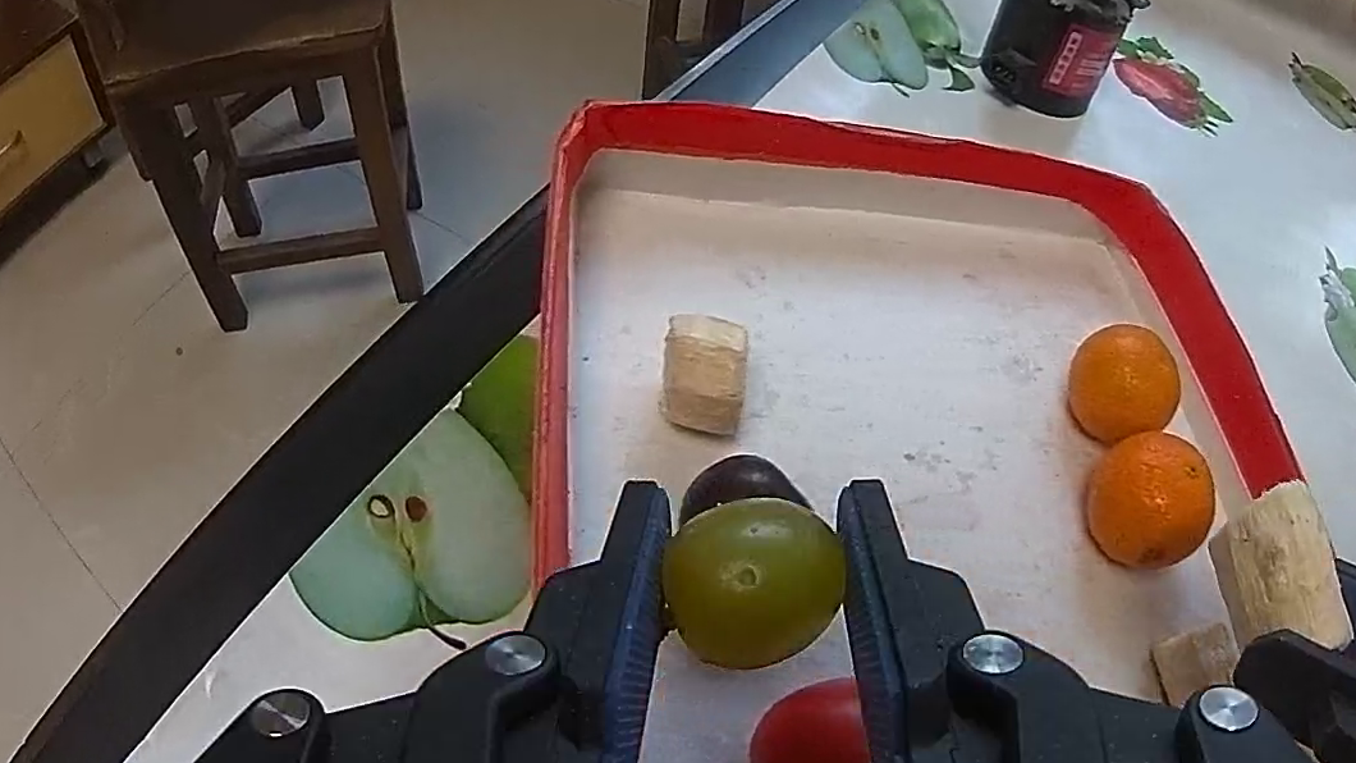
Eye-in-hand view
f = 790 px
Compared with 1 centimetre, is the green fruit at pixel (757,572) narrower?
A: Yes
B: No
B
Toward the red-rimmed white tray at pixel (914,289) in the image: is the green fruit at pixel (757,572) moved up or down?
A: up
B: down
A
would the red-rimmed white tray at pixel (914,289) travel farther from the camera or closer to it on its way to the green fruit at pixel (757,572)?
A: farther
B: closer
B
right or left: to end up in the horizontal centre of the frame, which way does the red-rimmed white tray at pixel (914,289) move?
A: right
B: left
B
